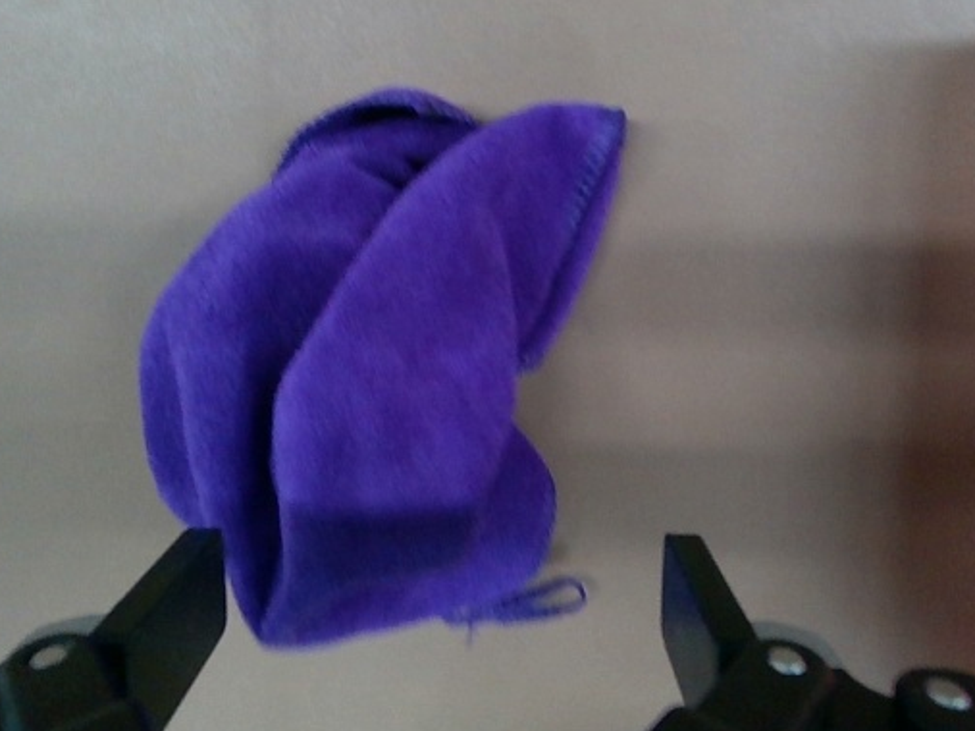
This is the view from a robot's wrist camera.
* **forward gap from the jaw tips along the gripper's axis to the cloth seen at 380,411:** 0.010 meters
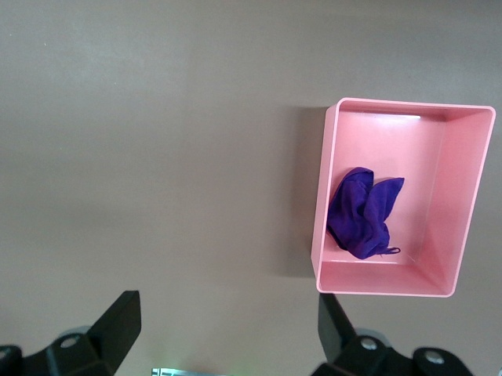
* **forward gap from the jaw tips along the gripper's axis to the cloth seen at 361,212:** 0.374 meters
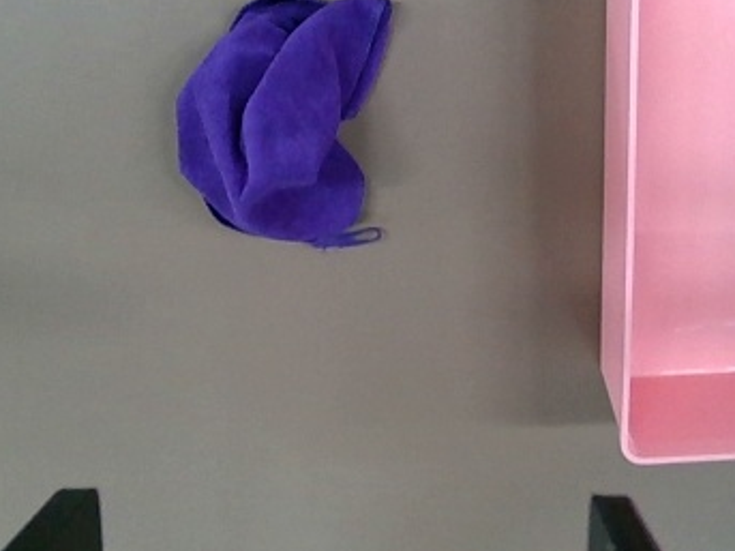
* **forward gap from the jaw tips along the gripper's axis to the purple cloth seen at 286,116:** 0.343 meters
